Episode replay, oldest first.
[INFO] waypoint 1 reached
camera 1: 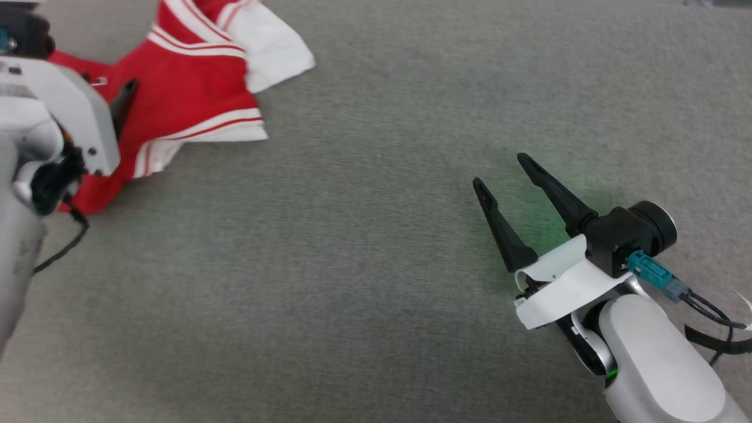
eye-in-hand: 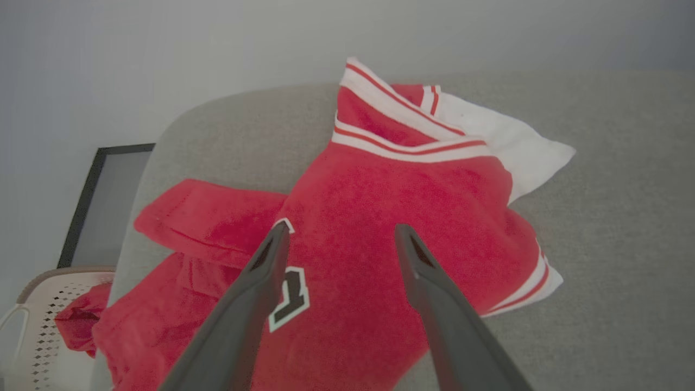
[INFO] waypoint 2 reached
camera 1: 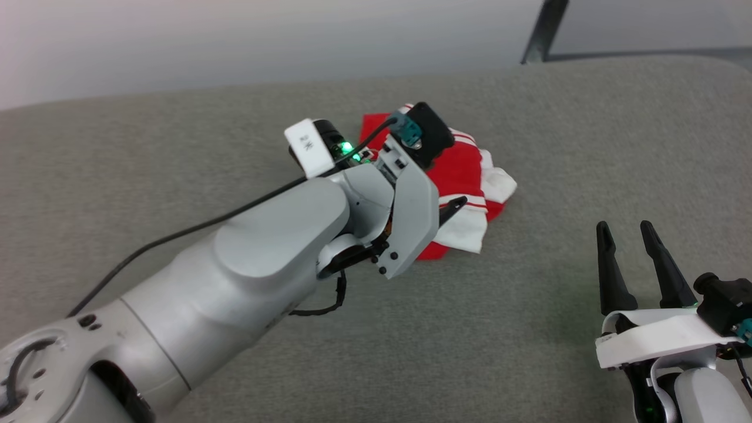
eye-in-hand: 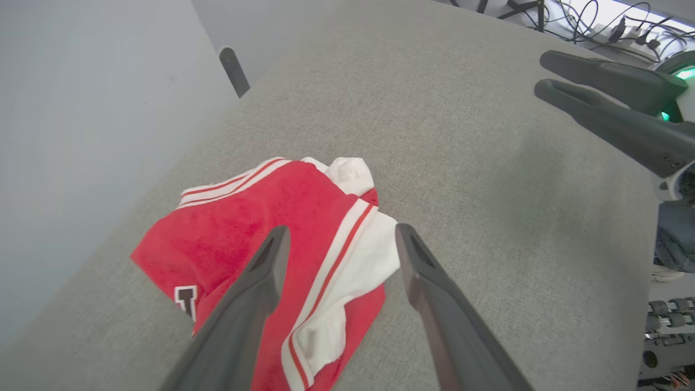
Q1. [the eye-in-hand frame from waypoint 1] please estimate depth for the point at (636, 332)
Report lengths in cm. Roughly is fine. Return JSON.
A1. {"answer_cm": 15}

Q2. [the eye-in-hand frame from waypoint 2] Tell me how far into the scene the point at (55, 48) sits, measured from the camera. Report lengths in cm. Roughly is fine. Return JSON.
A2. {"answer_cm": 31}

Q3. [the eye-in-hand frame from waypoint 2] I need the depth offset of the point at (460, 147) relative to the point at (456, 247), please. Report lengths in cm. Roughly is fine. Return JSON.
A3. {"answer_cm": 5}

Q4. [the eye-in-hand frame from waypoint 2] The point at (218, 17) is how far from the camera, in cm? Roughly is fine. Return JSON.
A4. {"answer_cm": 56}

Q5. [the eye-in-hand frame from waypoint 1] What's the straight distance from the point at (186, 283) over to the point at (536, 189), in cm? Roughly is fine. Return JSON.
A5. {"answer_cm": 26}

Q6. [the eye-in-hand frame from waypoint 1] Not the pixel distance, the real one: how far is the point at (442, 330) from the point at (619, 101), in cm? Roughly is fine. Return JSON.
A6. {"answer_cm": 30}

